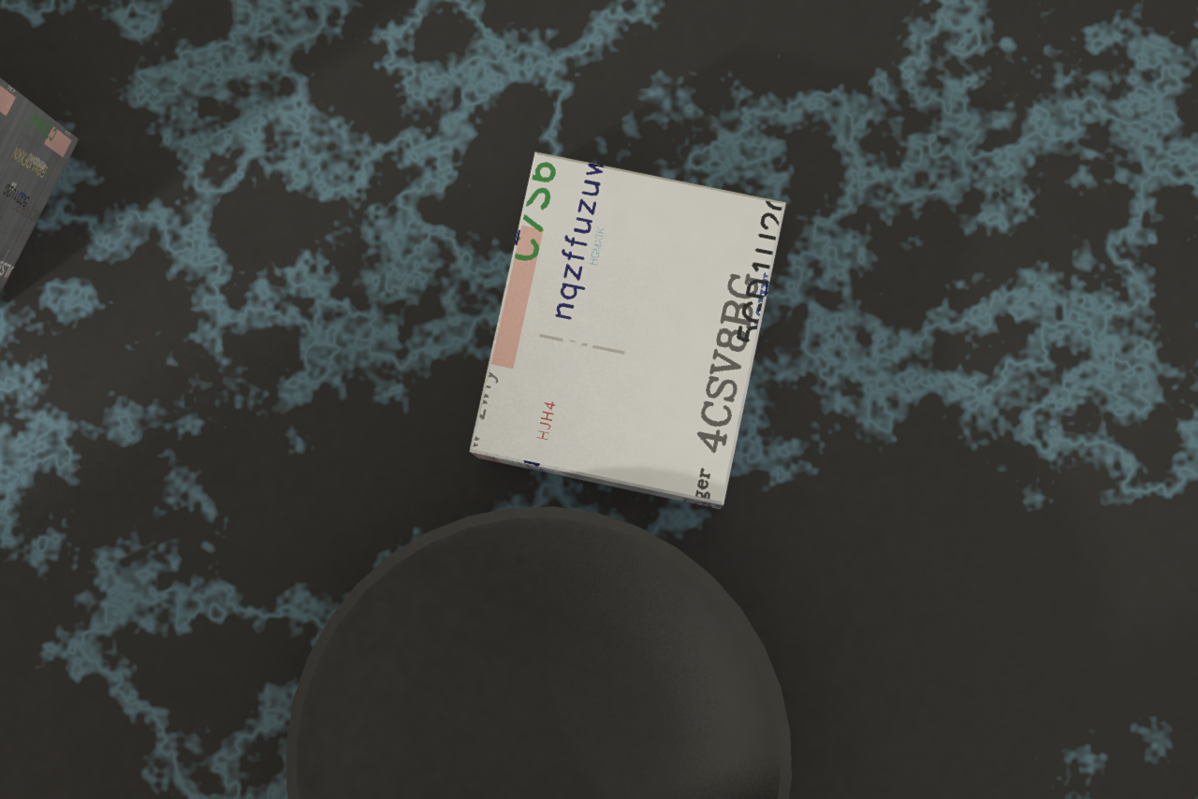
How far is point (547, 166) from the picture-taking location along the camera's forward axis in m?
0.55

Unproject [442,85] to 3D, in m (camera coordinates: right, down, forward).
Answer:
(-0.047, -0.095, 0.583)

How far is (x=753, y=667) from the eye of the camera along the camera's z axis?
0.53 metres

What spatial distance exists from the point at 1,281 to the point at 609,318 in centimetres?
18.4

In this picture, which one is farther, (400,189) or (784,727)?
(400,189)

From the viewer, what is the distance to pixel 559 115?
1.906 feet

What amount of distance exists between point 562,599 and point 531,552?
0.02m

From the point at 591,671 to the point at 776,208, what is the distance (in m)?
0.14

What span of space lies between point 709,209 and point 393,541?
0.13 m

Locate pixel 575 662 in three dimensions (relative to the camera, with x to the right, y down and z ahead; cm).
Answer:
(-0.7, 7.6, 56.1)

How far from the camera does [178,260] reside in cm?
58.0

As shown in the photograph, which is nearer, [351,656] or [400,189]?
[351,656]

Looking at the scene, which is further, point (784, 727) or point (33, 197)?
point (33, 197)

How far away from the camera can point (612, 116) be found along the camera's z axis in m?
0.58

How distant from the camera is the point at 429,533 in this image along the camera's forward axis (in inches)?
20.93

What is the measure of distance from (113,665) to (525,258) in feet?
0.56

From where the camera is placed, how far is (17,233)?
572 millimetres

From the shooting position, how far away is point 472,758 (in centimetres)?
55.9

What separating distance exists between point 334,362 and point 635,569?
11.0 centimetres

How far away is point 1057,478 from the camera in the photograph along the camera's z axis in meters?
0.57

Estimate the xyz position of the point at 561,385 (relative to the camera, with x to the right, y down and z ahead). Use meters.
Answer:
(-0.011, -0.004, 0.545)
